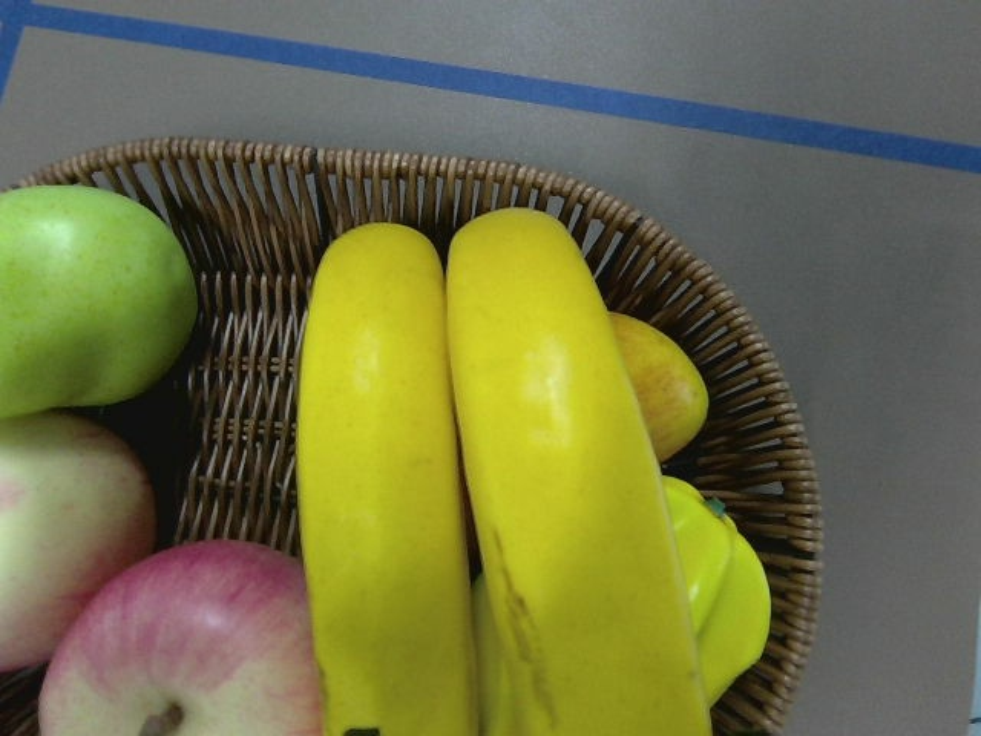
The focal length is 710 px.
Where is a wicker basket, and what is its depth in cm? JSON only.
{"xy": [253, 210], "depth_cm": 24.7}
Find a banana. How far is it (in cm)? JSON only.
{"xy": [587, 598], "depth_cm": 12.8}
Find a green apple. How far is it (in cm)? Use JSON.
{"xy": [97, 279], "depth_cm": 19.9}
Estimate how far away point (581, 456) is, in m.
0.13
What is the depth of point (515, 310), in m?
0.15
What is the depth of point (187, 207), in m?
0.25
